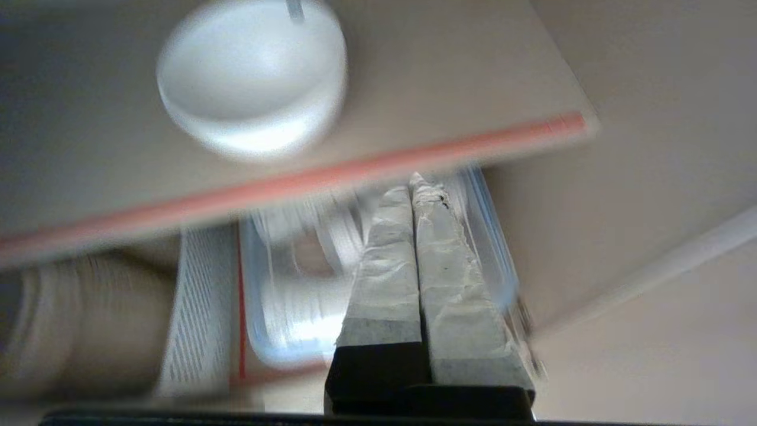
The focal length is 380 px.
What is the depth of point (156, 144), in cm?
29.7
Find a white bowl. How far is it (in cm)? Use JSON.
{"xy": [253, 63], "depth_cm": 29.3}
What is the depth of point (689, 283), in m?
0.206
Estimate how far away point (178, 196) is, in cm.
27.5
